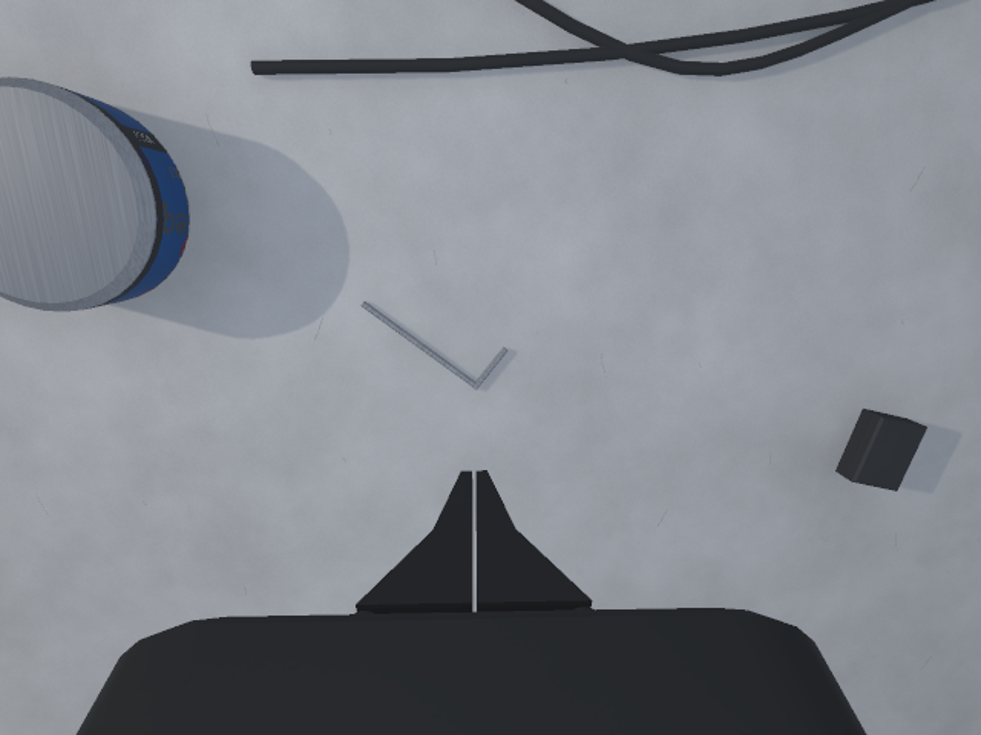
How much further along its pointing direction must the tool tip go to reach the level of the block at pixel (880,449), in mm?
Approximately 97 mm
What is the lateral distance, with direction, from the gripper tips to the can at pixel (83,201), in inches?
Left by 5.7 in
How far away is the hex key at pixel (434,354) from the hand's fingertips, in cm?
Approximately 12.4 cm
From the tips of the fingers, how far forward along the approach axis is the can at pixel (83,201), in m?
Approximately 0.105 m
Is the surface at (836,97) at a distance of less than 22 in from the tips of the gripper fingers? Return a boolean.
True
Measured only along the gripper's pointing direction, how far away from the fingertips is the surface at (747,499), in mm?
Approximately 99 mm
